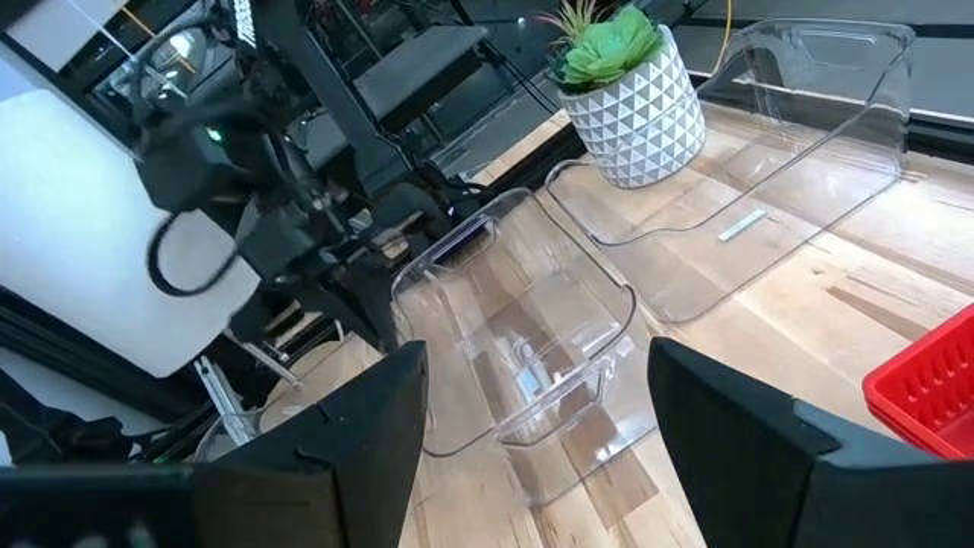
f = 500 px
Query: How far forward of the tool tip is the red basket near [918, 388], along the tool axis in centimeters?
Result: 11.0 cm
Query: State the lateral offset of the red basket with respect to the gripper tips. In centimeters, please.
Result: right by 19.7 cm
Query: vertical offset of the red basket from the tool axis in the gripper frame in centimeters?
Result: down by 8.1 cm
